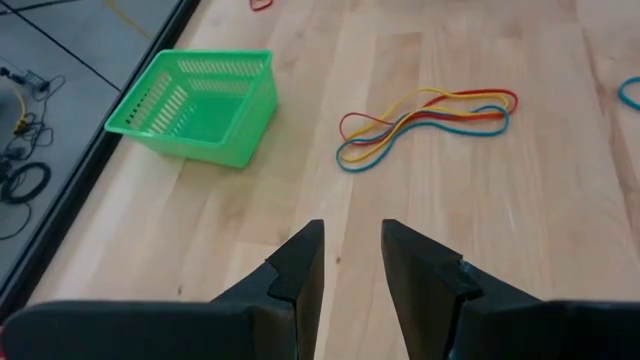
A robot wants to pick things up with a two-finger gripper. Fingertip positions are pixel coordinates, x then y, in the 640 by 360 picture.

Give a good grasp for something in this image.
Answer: [[154, 173], [175, 129]]

